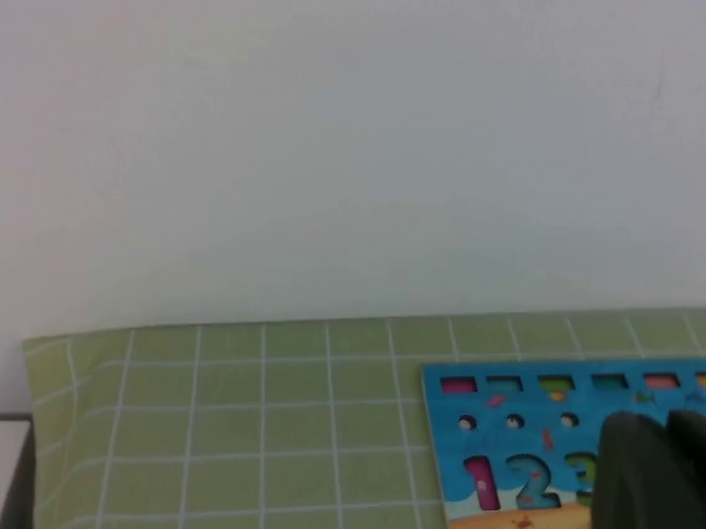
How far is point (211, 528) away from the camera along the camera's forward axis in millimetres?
468

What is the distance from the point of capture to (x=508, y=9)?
449 millimetres

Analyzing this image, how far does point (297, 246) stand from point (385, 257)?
0.066 m

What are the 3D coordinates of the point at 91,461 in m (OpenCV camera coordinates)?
(-0.170, 0.128, 0.498)

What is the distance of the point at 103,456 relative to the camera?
0.501 m

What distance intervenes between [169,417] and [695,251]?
0.413 metres

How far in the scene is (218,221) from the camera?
1.736ft

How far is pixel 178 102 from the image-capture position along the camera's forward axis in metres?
0.471

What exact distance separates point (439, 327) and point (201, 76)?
0.274 meters

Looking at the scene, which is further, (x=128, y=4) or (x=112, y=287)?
(x=112, y=287)

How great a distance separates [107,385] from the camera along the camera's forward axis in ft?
1.799

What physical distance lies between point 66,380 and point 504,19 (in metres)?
0.393

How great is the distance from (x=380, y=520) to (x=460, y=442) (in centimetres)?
8.0

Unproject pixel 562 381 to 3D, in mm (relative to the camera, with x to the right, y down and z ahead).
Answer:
(157, 88, 563)

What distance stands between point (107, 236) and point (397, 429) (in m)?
0.243

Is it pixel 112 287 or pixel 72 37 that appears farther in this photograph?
pixel 112 287

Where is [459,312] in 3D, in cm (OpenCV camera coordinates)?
(8.6, 3.9, 60.7)

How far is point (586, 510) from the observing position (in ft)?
1.580

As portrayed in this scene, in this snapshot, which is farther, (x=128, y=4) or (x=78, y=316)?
(x=78, y=316)

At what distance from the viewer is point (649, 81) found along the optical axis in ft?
1.595

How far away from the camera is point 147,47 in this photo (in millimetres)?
448
